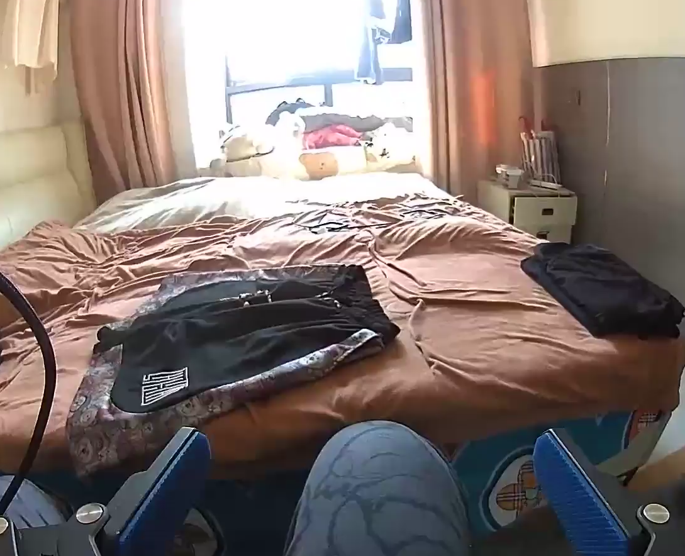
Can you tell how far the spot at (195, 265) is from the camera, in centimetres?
92.3 centimetres.

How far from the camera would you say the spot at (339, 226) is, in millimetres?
1084 millimetres.

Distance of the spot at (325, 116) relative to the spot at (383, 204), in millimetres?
1160 millimetres.

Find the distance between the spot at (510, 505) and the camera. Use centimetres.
50.7 centimetres.

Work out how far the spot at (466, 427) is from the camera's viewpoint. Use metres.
0.430 metres.

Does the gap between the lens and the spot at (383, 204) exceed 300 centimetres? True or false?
False.

